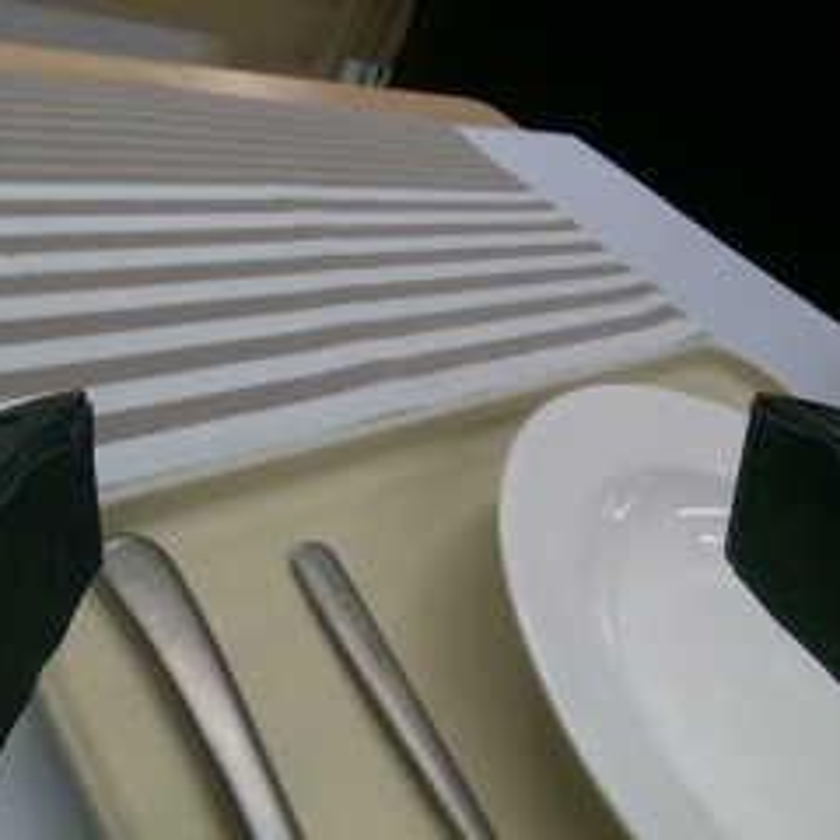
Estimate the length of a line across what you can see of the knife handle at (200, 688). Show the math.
Actual size ≈ 1.2 cm
Endpoints: (181, 700), (229, 672)
Size in the image = √((229 − 181)² + (700 − 672)²) = 56 px
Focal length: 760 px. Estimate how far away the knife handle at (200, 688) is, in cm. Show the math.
Depth = focal length × actual size ÷ size in the image = 760 × 1.2 ÷ 56 = 16.3 cm
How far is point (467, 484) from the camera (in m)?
0.253
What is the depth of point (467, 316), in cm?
34.5
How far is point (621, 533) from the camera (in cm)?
23.7
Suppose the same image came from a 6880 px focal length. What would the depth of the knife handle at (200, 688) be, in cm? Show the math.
Depth = focal length × actual size ÷ size in the image = 6880 × 1.2 ÷ 56 = 147.4 cm
